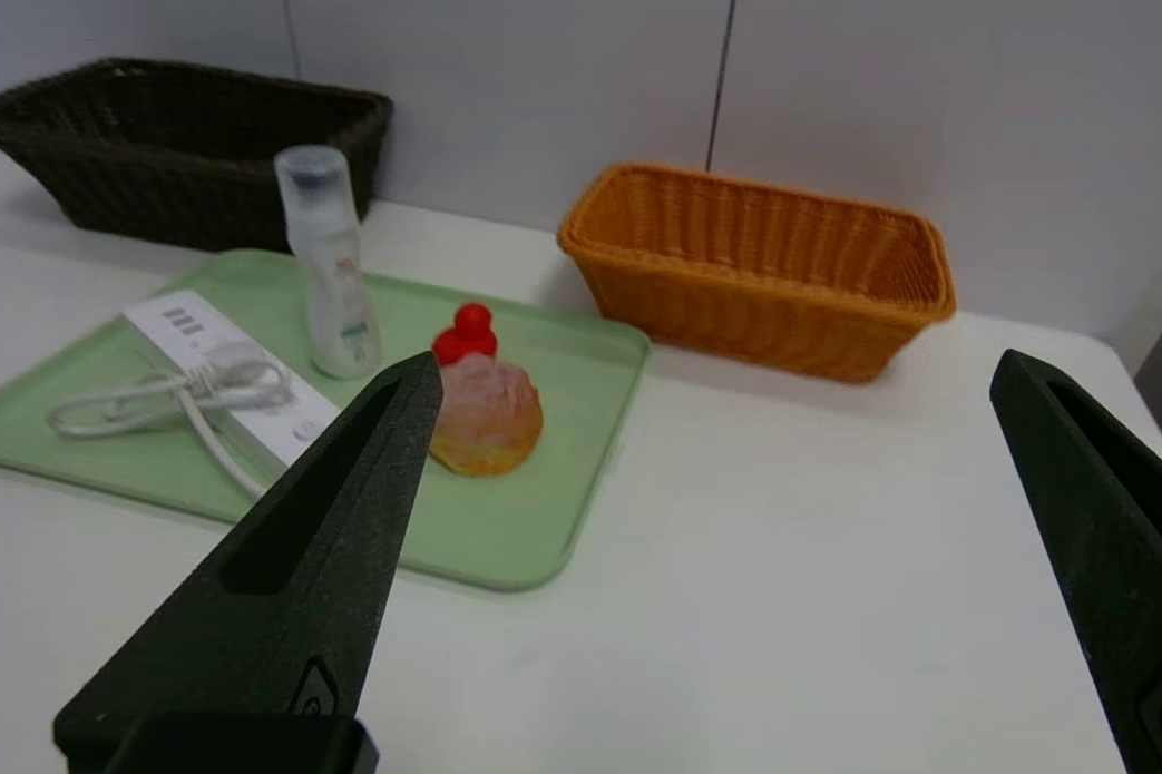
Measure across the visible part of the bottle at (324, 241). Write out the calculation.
Physical size ≈ 15.2 cm
Edges: (306, 145), (351, 378)
Size in the image = √((351 - 306)² + (378 - 145)²) = 237 px
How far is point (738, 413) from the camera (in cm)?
52.0
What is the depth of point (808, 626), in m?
0.38
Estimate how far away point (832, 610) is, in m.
0.39
